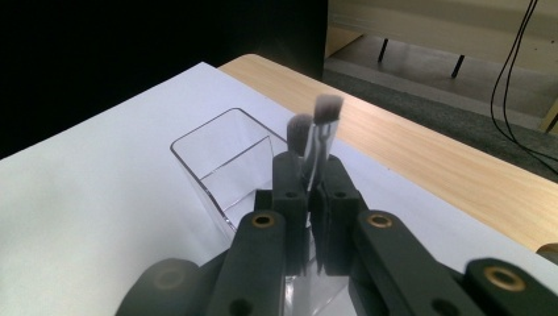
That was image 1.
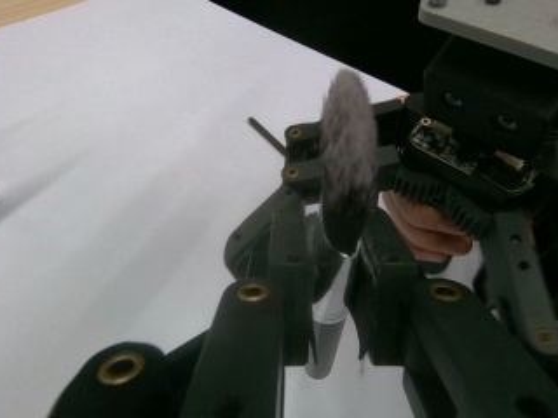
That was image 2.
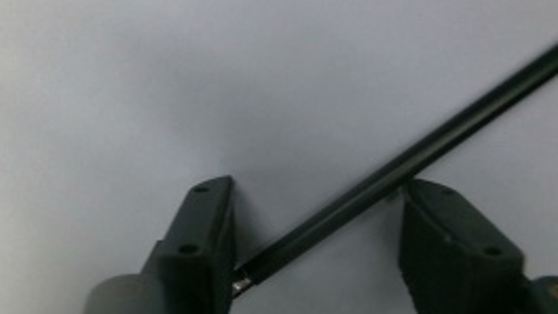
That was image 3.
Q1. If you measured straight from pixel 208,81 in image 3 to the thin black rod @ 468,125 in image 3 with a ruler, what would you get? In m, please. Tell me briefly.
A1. ~0.059 metres

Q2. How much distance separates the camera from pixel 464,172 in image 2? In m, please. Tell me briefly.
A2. Roughly 0.146 metres.

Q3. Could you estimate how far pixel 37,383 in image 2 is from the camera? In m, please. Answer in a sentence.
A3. I'd estimate 0.185 metres.

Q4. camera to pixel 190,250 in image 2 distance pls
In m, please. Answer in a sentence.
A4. That's 0.251 metres.

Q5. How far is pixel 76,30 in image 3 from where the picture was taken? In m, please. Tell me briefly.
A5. 0.103 metres, roughly.

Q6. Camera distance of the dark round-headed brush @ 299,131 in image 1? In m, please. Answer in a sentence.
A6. The dark round-headed brush @ 299,131 in image 1 sits about 0.163 metres away.

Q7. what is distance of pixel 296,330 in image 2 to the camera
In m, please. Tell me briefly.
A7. Roughly 0.074 metres.

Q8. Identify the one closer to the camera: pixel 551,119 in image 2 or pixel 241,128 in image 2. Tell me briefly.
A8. Pixel 551,119 in image 2, I think.

